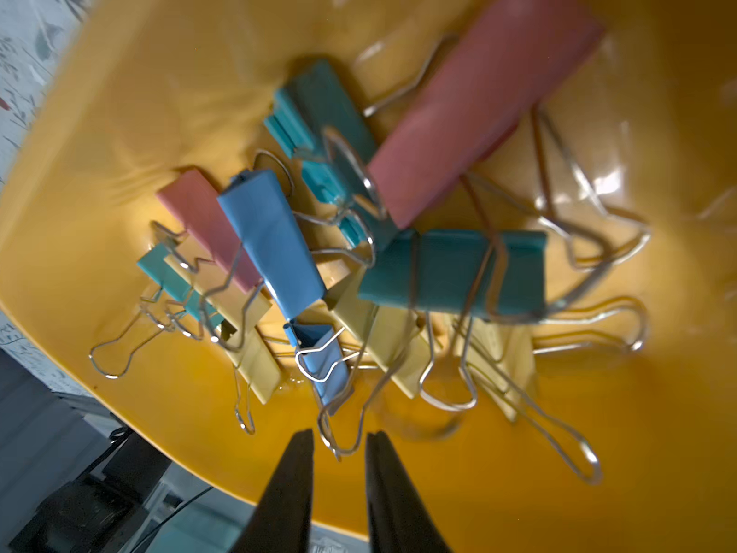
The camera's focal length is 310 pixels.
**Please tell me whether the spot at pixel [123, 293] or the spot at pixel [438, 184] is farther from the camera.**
spot at pixel [123, 293]

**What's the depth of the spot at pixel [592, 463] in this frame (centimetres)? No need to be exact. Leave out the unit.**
11

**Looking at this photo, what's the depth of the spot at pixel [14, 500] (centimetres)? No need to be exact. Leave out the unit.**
46

